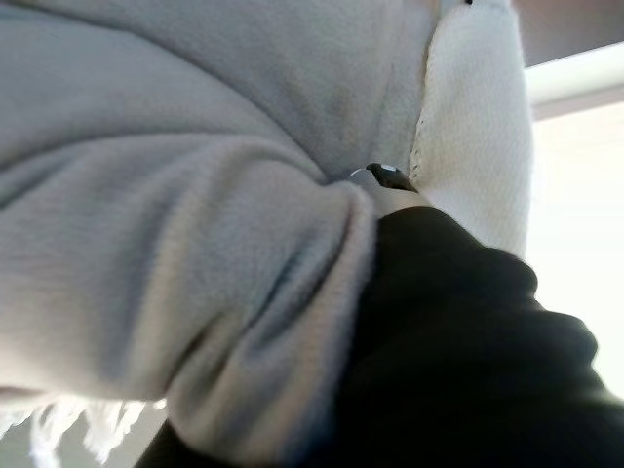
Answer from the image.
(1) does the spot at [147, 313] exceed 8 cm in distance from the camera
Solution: no
